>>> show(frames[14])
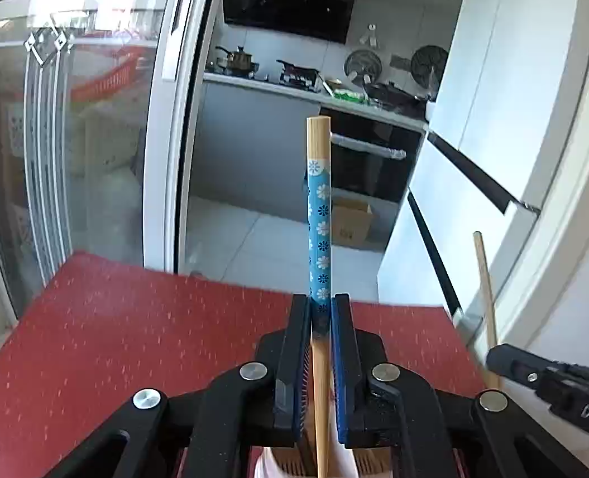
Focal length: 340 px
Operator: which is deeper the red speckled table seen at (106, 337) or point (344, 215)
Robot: point (344, 215)
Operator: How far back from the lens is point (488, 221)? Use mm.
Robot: 679
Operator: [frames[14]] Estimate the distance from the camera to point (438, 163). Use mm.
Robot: 1115
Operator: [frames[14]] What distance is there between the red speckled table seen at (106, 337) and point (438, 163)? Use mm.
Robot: 1112
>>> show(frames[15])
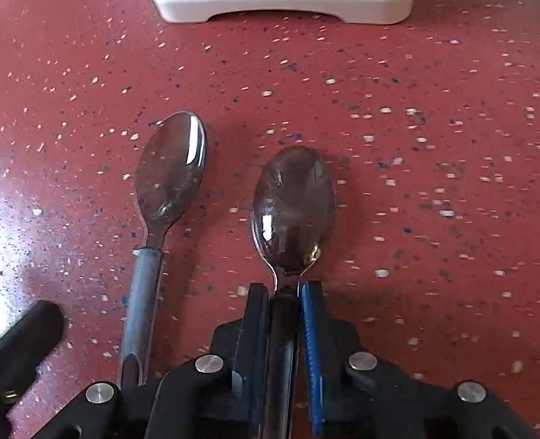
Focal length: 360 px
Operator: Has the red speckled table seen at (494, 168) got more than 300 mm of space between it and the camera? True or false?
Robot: false
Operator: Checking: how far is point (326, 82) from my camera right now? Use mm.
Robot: 160
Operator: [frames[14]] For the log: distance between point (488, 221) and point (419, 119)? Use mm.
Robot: 1334
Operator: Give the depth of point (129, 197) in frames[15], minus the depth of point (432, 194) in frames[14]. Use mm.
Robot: -961
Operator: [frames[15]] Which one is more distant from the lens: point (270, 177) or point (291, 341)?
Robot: point (270, 177)
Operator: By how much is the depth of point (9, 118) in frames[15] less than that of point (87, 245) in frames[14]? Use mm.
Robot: 528
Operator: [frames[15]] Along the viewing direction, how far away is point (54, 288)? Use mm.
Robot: 151
